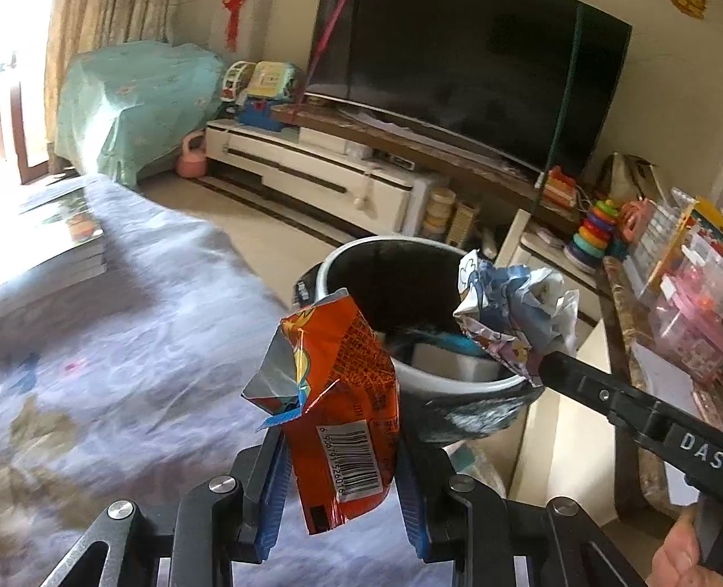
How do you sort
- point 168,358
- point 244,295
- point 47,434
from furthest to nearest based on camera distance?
point 244,295, point 168,358, point 47,434

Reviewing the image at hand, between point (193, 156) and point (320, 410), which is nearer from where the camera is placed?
point (320, 410)

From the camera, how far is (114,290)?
26.0 cm

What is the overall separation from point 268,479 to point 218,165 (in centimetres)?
185.0

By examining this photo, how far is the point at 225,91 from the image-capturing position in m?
1.49

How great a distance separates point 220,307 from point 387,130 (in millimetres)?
1147

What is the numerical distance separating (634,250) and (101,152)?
7.211 ft

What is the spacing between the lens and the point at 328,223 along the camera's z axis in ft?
4.66

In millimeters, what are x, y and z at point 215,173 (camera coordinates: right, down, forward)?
(-742, -636, 1647)

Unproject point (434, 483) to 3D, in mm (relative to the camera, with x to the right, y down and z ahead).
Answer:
(18, 45, 75)

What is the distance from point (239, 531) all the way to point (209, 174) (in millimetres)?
1896

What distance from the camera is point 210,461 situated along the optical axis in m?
0.17

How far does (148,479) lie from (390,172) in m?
1.18

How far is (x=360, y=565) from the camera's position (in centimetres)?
14.1

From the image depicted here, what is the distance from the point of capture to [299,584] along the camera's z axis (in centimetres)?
12.8

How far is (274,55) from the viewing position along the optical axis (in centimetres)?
148.1

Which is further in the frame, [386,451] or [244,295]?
[244,295]

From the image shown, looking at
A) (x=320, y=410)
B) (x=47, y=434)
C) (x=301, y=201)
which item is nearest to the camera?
(x=320, y=410)

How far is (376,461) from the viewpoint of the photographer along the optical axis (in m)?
0.10

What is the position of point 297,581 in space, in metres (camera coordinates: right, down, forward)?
(-0.029, 0.141, 0.129)

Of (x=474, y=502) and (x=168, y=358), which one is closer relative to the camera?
(x=474, y=502)

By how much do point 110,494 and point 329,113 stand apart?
4.803 ft

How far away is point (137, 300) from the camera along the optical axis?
256 mm
